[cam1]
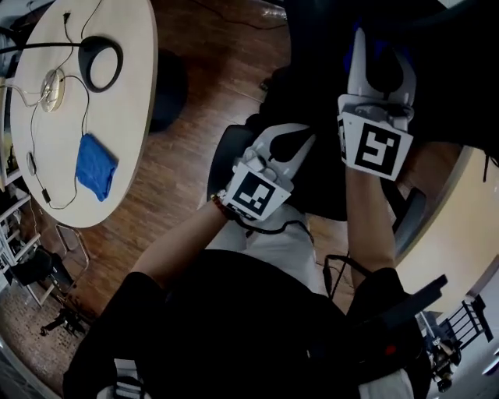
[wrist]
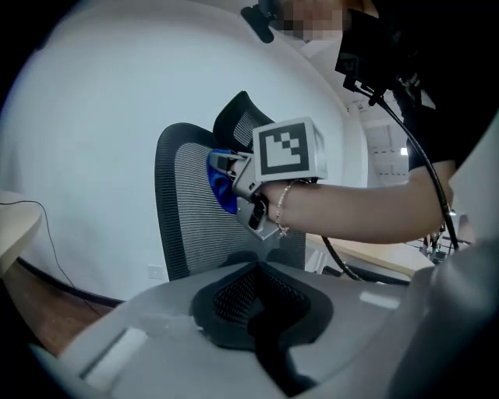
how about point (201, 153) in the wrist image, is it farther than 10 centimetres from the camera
yes
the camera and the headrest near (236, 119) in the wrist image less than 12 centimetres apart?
no
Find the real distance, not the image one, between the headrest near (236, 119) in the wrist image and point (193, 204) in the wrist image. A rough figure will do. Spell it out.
twenty-two centimetres
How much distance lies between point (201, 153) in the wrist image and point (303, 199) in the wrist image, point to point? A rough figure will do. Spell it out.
twenty-one centimetres
